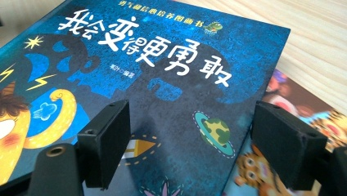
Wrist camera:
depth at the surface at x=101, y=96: 11 cm
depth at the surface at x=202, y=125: 9 cm
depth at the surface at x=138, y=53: 13 cm
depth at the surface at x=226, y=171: 8 cm
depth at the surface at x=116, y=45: 14 cm
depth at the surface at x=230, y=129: 9 cm
